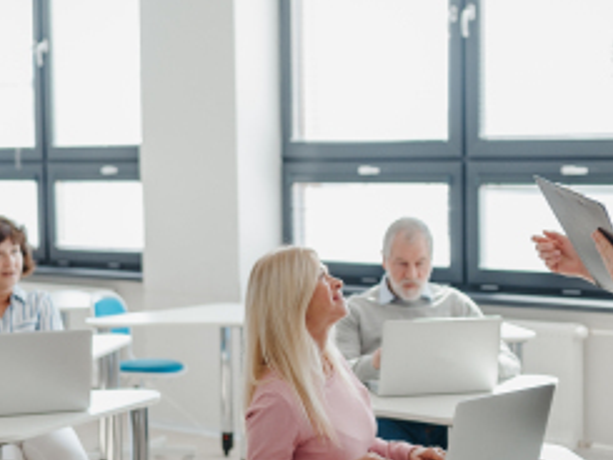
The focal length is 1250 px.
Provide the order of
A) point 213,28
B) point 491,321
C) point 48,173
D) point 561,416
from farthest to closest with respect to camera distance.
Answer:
point 48,173 > point 213,28 > point 561,416 > point 491,321

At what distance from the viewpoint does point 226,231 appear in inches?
242

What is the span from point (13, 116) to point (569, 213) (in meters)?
5.80

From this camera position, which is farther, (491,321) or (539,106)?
(539,106)

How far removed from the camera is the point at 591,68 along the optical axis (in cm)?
530

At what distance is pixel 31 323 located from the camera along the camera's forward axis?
4.16m

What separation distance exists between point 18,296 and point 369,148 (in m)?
2.35

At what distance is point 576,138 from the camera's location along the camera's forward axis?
539 centimetres

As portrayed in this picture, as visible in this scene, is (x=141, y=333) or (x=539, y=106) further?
(x=141, y=333)

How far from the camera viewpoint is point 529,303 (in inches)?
212

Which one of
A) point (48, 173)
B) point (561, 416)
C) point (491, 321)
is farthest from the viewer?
point (48, 173)

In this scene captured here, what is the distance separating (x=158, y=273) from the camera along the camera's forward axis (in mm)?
6451

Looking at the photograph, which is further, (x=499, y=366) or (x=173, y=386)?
(x=173, y=386)

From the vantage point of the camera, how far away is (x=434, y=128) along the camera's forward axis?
232 inches

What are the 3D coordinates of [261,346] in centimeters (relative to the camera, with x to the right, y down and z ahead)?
(-10, 25, 272)

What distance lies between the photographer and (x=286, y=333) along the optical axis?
8.90 feet

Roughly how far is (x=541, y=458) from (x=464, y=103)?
3.22 m

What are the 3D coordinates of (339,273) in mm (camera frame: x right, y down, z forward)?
(164, 220, 6245)

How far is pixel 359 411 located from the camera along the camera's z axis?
281cm

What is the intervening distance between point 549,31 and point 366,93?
1.05m

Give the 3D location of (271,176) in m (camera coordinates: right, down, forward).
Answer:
(-0.17, -0.27, 6.32)

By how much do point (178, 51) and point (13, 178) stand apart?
1754mm

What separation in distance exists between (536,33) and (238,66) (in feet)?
4.82
